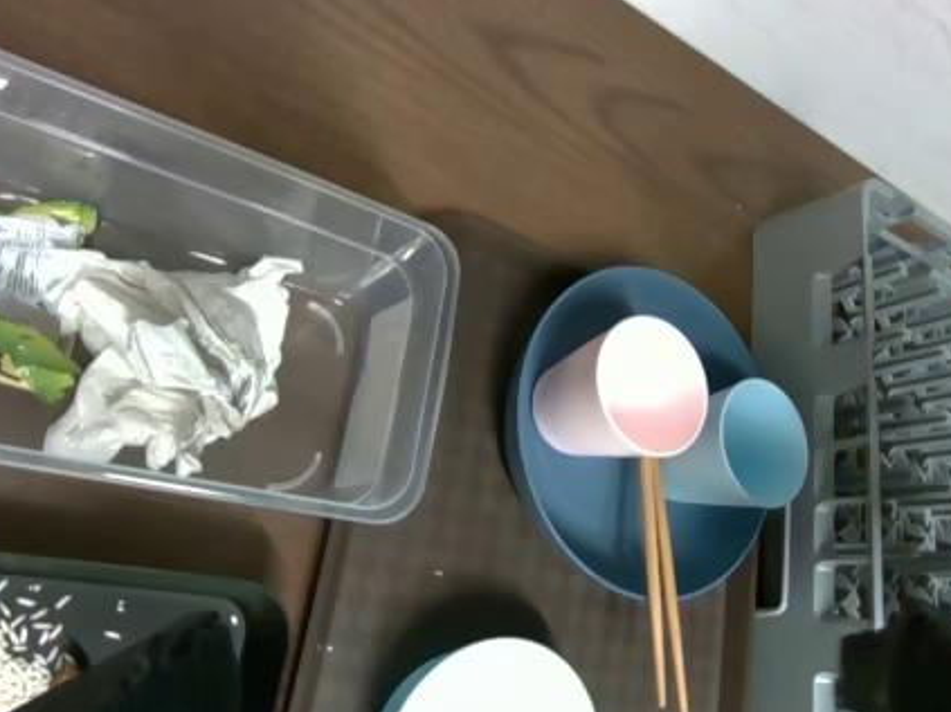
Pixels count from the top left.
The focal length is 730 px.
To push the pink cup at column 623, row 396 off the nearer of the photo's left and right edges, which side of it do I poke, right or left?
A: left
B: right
A
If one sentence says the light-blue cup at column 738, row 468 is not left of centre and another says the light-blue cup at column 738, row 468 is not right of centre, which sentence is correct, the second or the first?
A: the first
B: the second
A
